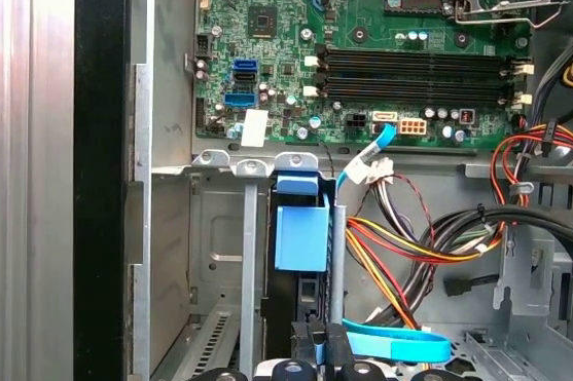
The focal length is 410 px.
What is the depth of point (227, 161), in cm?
16.1
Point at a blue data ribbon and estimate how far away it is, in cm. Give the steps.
Position in the image: (395, 343)
Edge pixels: (393, 359), (398, 329)
Size in pixels = √((398 − 393)² + (359 − 329)²) = 30 px
True size ≈ 1.5 cm
Distance = focal length × true size ÷ size in pixels = 410 × 1.5 ÷ 30 = 20.5 cm
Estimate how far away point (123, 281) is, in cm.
15.1
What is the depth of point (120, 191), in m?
0.148
